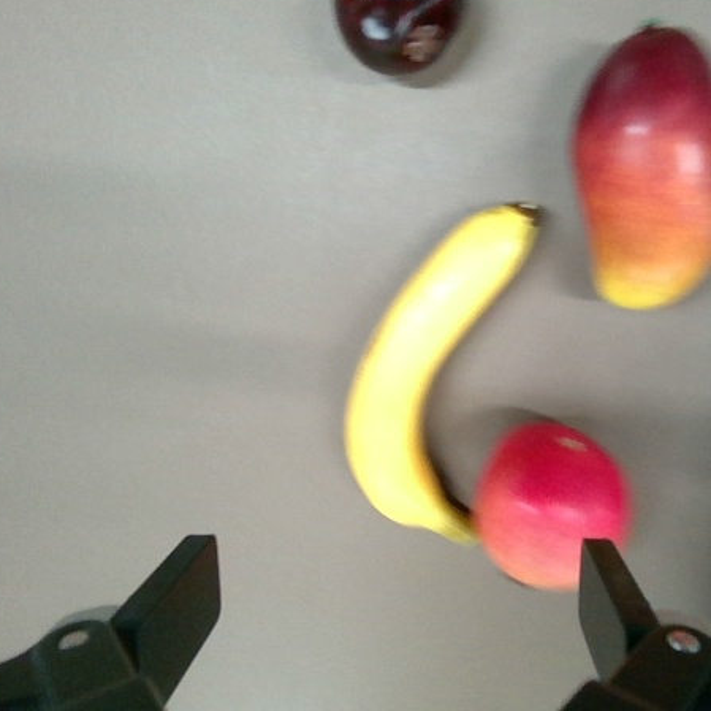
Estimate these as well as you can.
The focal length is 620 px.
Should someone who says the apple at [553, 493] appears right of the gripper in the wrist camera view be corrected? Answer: No.
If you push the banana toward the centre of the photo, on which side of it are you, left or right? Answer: Right.
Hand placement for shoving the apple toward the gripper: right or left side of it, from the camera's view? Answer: Right.
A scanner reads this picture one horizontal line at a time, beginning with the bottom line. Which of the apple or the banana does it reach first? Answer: The apple.
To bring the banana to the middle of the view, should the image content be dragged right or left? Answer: Left.
